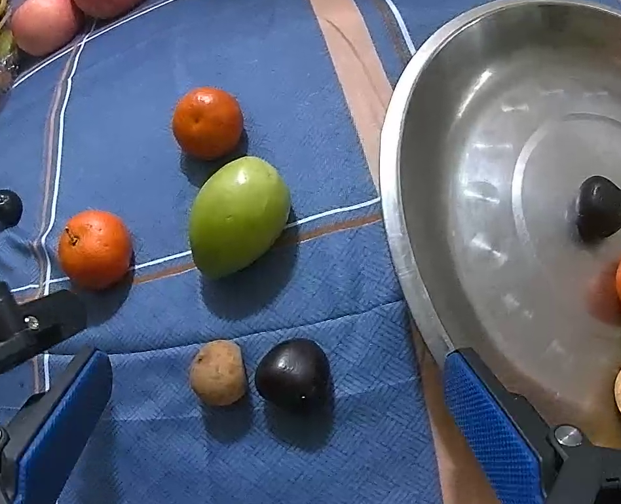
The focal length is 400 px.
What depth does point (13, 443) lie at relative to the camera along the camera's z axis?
5.9cm

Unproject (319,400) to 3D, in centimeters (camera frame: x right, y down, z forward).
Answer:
(0.5, 5.9, 15.3)

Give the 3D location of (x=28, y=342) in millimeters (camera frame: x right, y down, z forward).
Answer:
(-83, 28, 97)

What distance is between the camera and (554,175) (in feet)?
0.54

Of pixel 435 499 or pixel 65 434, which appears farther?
pixel 435 499

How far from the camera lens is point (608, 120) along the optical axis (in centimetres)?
16.5

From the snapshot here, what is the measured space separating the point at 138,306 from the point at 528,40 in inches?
9.67

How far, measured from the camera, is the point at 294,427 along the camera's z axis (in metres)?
0.15

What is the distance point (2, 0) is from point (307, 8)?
321mm

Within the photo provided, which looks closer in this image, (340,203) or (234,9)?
(340,203)

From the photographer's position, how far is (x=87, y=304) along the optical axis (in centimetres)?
18.9

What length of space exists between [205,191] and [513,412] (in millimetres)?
136

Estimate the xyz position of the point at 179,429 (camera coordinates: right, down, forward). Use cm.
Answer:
(-5.7, 8.0, 16.0)

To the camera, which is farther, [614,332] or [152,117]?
[152,117]

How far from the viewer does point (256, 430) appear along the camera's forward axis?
0.508 ft

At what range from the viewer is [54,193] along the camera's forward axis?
0.727ft

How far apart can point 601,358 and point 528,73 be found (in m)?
0.14

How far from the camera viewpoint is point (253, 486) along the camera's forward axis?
146 mm

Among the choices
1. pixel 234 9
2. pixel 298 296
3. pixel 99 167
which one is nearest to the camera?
pixel 298 296

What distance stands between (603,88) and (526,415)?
0.641ft

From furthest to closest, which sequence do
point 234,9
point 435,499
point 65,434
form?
point 234,9
point 435,499
point 65,434

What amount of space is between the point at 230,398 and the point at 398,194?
100mm

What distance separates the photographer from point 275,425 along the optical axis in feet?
0.51
